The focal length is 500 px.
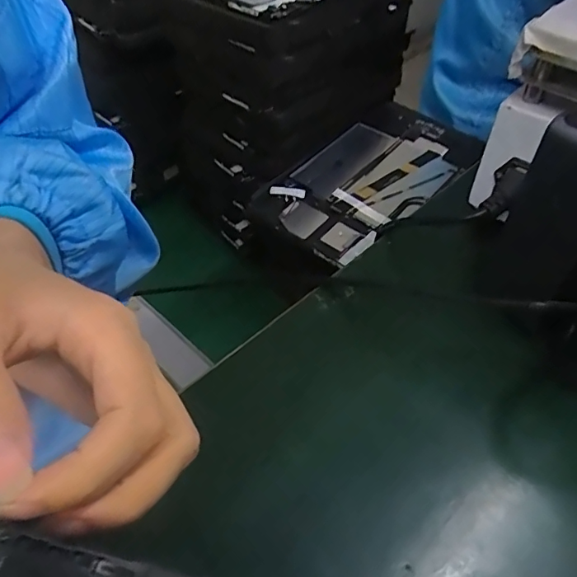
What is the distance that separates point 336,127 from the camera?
0.555 meters

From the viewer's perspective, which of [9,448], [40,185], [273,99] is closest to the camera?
[9,448]

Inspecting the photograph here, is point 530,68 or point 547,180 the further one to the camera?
point 530,68

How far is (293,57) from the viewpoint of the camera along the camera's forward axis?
45.6 cm

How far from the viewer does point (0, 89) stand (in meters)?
0.284

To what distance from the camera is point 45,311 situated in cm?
15.7

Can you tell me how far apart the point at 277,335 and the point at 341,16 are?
1.041 feet

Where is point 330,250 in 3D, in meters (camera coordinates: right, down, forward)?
(0.038, -0.035, 0.458)

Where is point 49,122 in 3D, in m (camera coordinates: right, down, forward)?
(-0.149, -0.103, 0.309)

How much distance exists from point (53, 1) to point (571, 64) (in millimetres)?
314

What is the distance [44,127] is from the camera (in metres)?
0.308

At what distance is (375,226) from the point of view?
1.552 feet

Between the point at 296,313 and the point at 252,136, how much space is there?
9.14 inches

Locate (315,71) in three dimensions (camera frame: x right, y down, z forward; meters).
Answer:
(0.026, -0.211, 0.482)

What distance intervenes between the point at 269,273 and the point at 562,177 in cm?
40.8

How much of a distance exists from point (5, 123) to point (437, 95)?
0.612 meters

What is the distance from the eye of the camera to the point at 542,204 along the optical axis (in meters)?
0.278

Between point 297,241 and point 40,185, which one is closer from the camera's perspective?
point 40,185

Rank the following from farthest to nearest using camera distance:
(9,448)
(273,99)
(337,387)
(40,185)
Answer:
(273,99)
(337,387)
(40,185)
(9,448)

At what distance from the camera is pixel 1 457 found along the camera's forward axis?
0.126 meters

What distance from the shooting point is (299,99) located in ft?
1.617

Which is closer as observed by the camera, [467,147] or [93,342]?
[93,342]

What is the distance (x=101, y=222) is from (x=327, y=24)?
1.063ft
